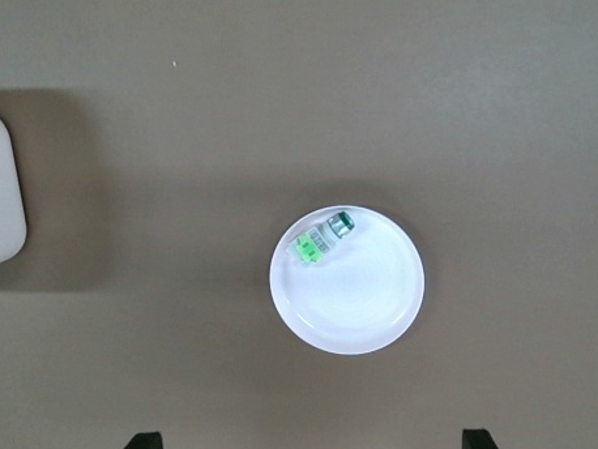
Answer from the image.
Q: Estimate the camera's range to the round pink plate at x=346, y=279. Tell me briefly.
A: From the lens, the round pink plate at x=346, y=279 is about 0.609 m away.
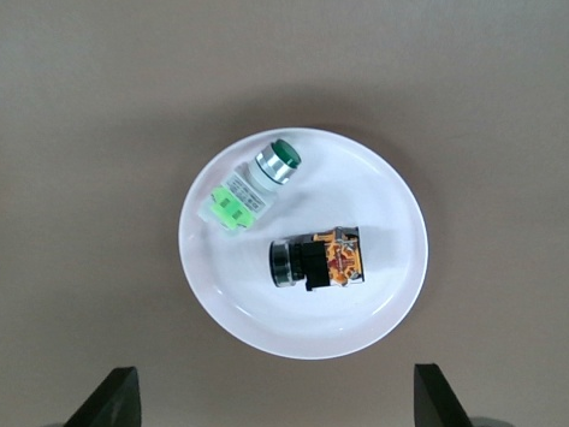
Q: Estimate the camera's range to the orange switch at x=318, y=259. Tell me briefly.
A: From the lens, the orange switch at x=318, y=259 is about 0.328 m away.
